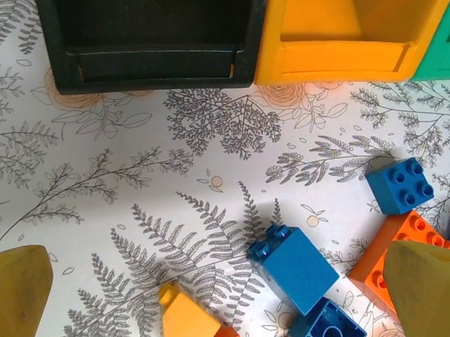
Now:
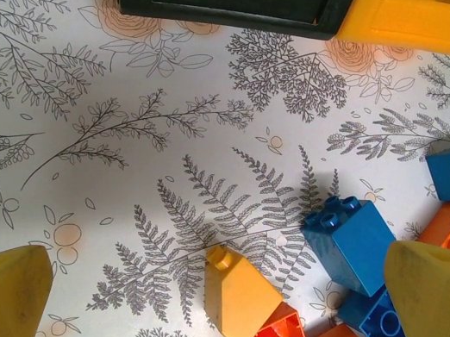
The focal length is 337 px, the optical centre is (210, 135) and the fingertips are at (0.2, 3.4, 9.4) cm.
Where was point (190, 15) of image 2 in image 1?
[119, 86]
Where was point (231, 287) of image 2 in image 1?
[171, 320]
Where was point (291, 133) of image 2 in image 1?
[230, 171]
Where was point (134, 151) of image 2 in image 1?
[87, 206]
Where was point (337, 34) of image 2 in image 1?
[254, 82]
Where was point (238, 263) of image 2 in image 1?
[176, 298]
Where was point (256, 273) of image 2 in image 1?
[193, 305]
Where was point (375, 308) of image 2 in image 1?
[315, 325]
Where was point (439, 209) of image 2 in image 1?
[383, 222]
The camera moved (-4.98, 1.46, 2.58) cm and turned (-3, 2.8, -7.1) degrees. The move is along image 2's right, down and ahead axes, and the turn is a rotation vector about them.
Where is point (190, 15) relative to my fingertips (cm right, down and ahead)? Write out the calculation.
In image 1: (119, 86)
Lens distortion: small
With the camera's turn undone = (119, 86) rotated by (3, -2.8, 7.1) degrees = (108, 55)
Parallax in x = 108 - 190 = -82 px
Pixels from centre = 108 - 210 = -102 px
Depth = (focal length * move right - pixels from centre * move ahead) / parallax = (337 * (-4.98) - (-102) * 2.58) / (-82) = (-1678.26 - (-263.16)) / (-82) = -1415.1 / (-82) = 17.3 cm
Right of the camera = (x - centre x) * depth / focal length = (190 - 210) * 17.3 / 337 = -1.0 cm
Down from the camera = (y - centre y) * depth / focal length = (15 - 135) * 17.3 / 337 = -6.2 cm
Offset = (right, down, depth) - fingertips = (-1.0, -6.2, 17.3) - (0.2, 3.4, 9.4) = (-1.2, -9.6, 7.9) cm
If I closed now, would that point be between the fingertips? no
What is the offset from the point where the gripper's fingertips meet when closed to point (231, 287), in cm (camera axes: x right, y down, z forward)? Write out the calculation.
In image 1: (171, 320)
Lens distortion: small
With the camera's turn undone = (171, 320) rotated by (3, -2.8, 7.1) degrees = (134, 292)
Parallax in x = 134 - 231 = -97 px
Pixels from centre = 134 - 210 = -76 px
Depth = (focal length * move right - pixels from centre * move ahead) / parallax = (337 * (-4.98) - (-76) * 2.58) / (-97) = (-1678.26 - (-196.08)) / (-97) = -1482.18 / (-97) = 15.3 cm
Right of the camera = (x - centre x) * depth / focal length = (231 - 210) * 15.3 / 337 = 1.0 cm
Down from the camera = (y - centre y) * depth / focal length = (287 - 135) * 15.3 / 337 = 6.9 cm
Offset = (right, down, depth) - fingertips = (1.0, 6.9, 15.3) - (0.2, 3.4, 9.4) = (0.8, 3.5, 5.9) cm
If I closed now, would that point be between the fingertips? no
